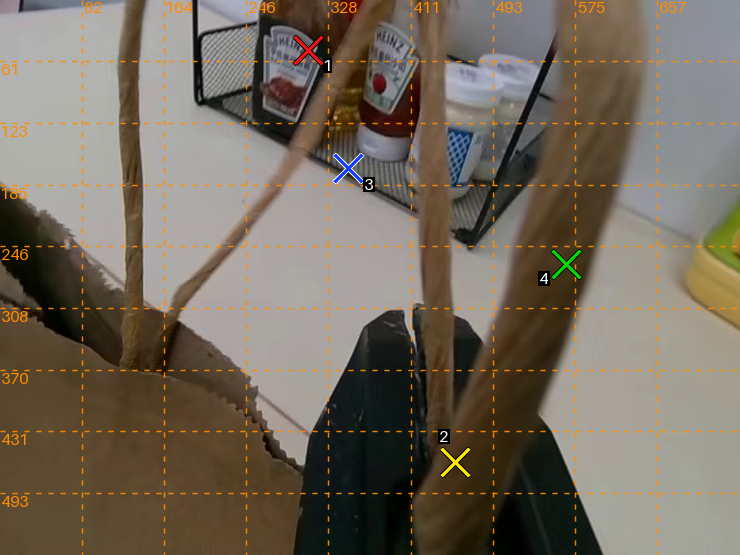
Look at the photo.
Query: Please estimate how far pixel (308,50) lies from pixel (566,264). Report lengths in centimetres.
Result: The real-world distance between pixel (308,50) and pixel (566,264) is approximately 40.6 centimeters.
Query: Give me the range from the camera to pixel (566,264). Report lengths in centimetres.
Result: The camera sees pixel (566,264) at a depth of 6.6 centimeters.
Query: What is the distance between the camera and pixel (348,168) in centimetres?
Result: The distance from the camera to pixel (348,168) is 46.1 centimeters.
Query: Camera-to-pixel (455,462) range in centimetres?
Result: The z-distance from the camera to pixel (455,462) is 6.5 centimeters.
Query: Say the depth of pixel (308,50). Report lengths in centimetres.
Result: Pixel (308,50) is at a depth of 41.9 centimeters.
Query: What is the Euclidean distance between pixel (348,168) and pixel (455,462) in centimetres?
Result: The direct distance between pixel (348,168) and pixel (455,462) works out to 41.5 centimeters.
